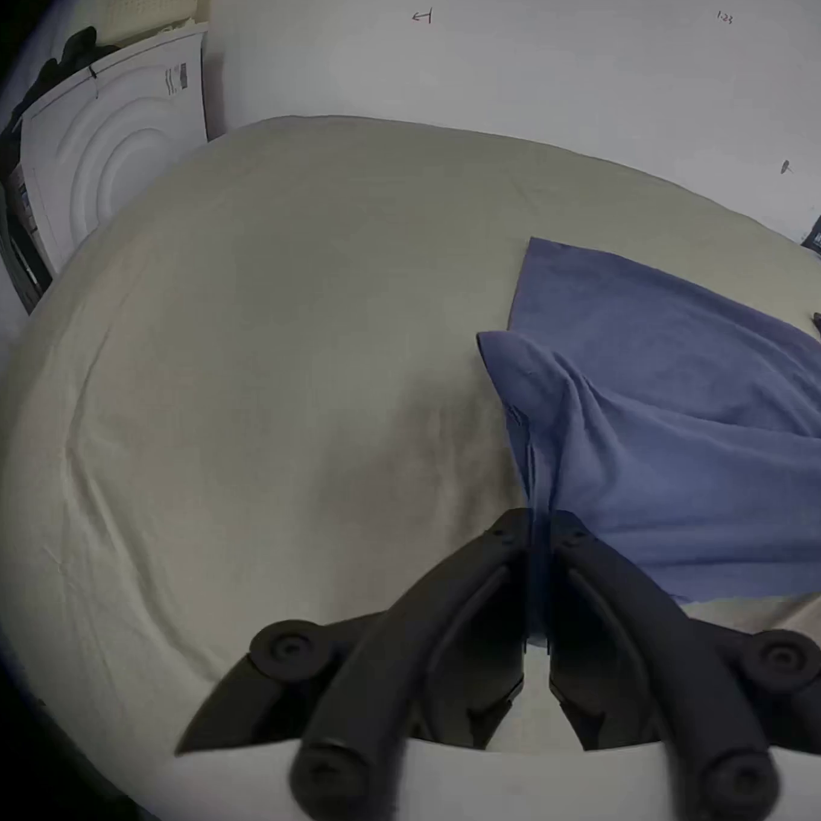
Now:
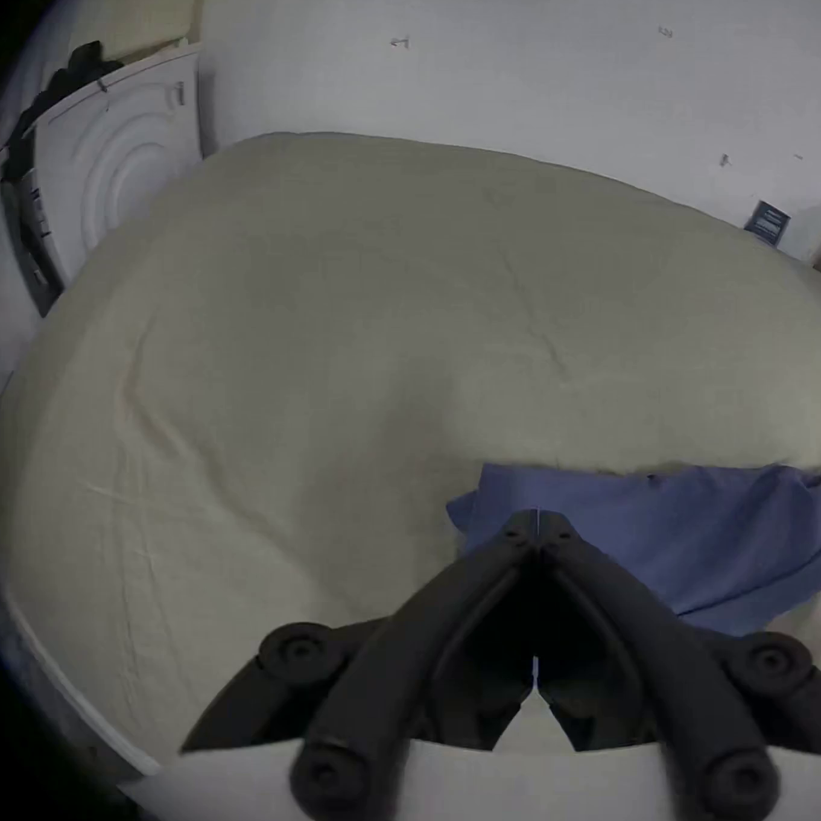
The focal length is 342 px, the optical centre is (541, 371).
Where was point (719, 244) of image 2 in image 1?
[781, 263]
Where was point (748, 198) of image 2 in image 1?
[808, 212]
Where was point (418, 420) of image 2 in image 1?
[377, 549]
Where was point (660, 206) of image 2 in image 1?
[716, 214]
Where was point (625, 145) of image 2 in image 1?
[677, 142]
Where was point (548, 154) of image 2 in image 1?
[590, 147]
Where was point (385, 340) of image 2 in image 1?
[342, 406]
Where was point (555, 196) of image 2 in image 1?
[598, 195]
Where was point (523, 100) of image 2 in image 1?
[562, 84]
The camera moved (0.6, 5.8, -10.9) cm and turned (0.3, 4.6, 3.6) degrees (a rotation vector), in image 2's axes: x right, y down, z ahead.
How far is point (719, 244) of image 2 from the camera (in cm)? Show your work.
Same point in image 1: (781, 263)
Lens distortion: too large to triangulate
Estimated depth ≈ 73.3 cm
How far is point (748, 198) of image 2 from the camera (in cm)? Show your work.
Same point in image 1: (808, 212)
Lens distortion: too large to triangulate
Estimated depth ≈ 93.4 cm
